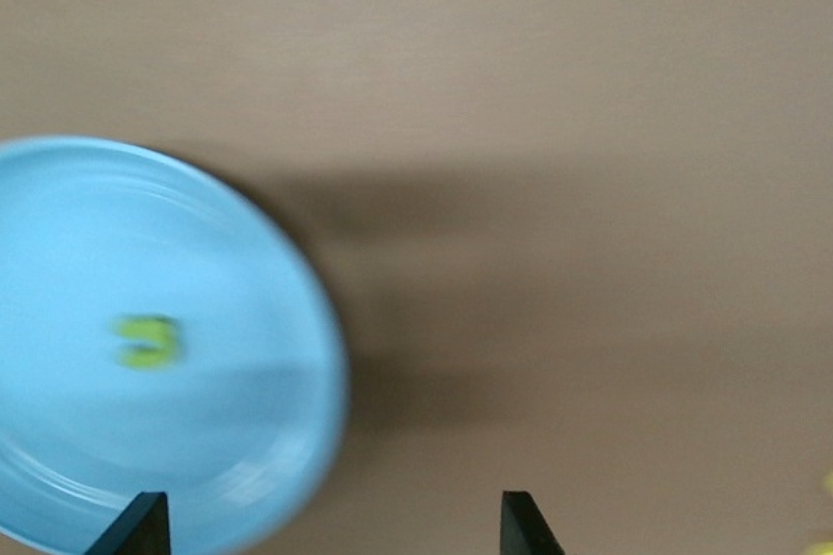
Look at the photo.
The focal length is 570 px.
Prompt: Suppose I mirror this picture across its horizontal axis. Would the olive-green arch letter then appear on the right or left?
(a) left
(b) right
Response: (a) left

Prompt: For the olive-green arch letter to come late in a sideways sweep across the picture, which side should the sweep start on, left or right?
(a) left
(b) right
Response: (b) right

